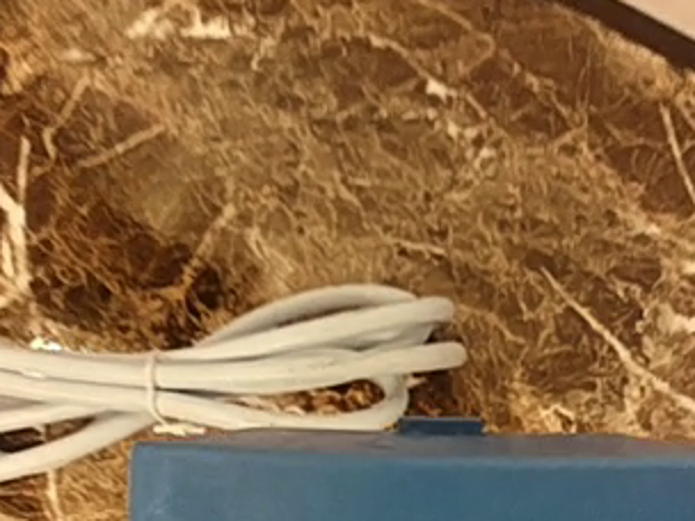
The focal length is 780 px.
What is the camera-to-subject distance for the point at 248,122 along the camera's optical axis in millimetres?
290

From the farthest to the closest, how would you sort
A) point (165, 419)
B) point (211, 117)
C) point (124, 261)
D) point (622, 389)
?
point (211, 117) > point (124, 261) > point (622, 389) > point (165, 419)

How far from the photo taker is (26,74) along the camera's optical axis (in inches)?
11.95

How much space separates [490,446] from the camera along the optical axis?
7.1 cm

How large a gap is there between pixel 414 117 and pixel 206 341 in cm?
11.7

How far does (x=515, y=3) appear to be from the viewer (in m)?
0.309

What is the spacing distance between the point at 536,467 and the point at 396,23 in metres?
0.268

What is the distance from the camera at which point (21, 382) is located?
215 mm

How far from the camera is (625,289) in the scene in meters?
0.262

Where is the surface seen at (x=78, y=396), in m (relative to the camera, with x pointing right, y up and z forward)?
(-0.078, -0.038, 0.216)

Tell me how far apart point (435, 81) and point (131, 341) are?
148mm

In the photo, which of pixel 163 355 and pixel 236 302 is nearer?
pixel 163 355

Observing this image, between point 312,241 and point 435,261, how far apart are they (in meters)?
0.043

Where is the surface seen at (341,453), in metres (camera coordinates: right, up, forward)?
(-0.001, -0.016, 0.065)

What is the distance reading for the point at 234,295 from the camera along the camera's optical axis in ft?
0.871

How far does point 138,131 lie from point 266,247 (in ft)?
0.234

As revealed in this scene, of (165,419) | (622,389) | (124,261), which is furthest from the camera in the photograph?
(124,261)

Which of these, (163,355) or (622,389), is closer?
(163,355)

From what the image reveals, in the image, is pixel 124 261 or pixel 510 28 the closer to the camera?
pixel 124 261

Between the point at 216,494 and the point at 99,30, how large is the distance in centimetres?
28.7

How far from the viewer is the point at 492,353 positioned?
0.838 ft

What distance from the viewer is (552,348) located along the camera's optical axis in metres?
0.255

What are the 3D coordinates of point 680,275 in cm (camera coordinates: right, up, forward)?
(11.9, -0.4, 26.4)
